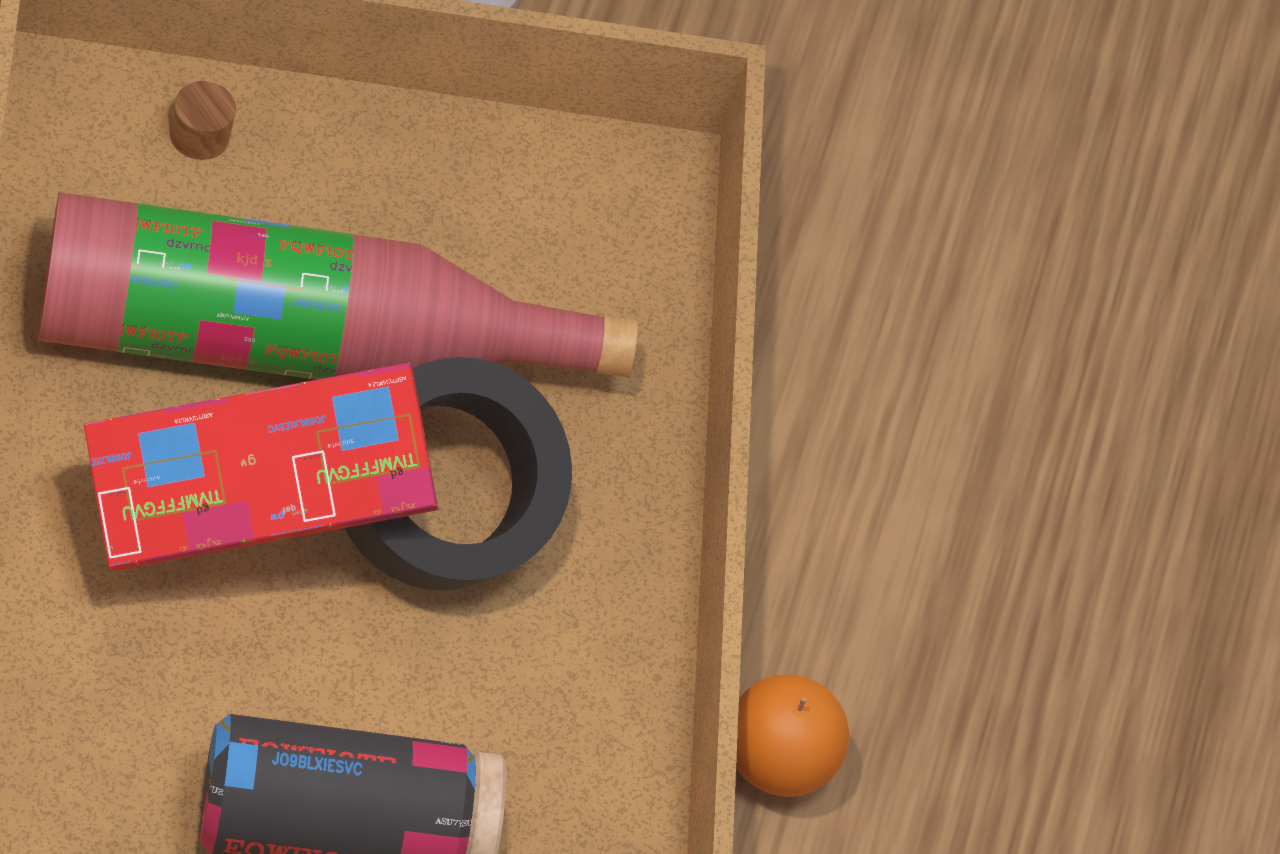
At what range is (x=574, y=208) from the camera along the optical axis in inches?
110.07

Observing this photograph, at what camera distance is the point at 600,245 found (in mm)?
2787

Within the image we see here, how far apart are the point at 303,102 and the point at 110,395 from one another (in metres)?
0.215

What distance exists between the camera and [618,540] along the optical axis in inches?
106.06

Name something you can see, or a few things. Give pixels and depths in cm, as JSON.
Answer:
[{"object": "jar", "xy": [346, 792], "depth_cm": 251.4}, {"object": "box", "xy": [260, 467], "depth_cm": 257.7}]

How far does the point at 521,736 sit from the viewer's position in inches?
103.31

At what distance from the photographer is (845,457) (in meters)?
2.750

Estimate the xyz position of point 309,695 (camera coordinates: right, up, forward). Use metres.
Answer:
(-0.164, -0.133, 2.614)

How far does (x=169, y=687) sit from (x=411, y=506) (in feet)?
0.501

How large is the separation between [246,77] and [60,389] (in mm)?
223

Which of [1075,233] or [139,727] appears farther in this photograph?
[1075,233]

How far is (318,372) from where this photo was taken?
2673mm

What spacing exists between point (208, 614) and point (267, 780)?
0.144 metres

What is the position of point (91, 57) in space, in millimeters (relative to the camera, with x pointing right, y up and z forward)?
(-290, 196, 2788)

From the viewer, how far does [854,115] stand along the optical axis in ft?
9.402

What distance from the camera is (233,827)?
8.241 feet

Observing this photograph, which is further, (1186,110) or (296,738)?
(1186,110)

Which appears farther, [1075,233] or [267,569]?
[1075,233]
